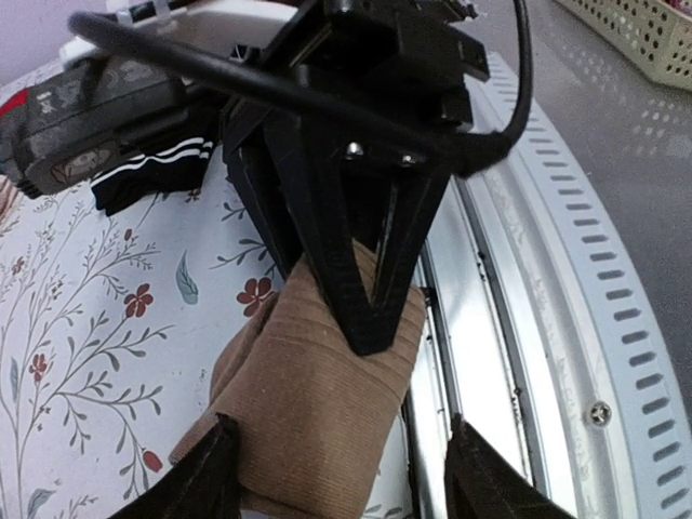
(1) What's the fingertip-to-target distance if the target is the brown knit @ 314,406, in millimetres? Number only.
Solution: 14
